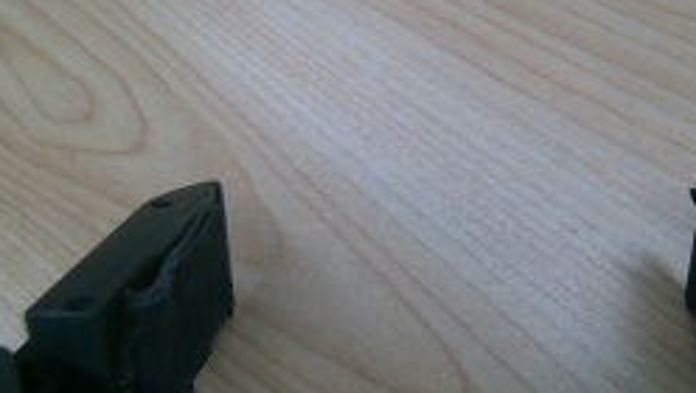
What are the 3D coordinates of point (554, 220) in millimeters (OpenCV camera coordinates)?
(38, 4, 110)

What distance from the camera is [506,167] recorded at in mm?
115

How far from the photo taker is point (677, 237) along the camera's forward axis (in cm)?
10.6

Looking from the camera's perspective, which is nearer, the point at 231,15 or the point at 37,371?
the point at 37,371

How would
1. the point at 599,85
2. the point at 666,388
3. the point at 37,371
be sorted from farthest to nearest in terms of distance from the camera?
the point at 599,85
the point at 666,388
the point at 37,371

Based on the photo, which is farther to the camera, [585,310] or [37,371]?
[585,310]

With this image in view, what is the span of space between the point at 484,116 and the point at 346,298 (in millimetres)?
46

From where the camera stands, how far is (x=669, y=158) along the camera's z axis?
113 mm

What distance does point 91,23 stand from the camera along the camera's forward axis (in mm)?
140

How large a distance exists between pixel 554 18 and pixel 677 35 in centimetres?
2.7

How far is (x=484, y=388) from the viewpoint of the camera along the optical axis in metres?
0.099

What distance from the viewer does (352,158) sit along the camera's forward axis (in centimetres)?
11.9

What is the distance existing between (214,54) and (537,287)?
82mm

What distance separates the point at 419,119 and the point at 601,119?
3.7 centimetres

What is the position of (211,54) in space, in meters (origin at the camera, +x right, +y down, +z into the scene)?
(-0.029, -0.031, 0.133)

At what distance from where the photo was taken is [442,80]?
126 mm

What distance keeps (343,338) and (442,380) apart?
0.058 feet

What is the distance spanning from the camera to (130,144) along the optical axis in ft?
0.411

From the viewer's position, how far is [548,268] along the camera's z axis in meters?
0.106

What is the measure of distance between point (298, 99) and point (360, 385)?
0.058 metres

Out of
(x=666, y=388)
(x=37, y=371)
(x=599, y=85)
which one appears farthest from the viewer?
(x=599, y=85)

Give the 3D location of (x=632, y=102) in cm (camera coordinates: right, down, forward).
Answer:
(5.8, -1.9, 11.9)
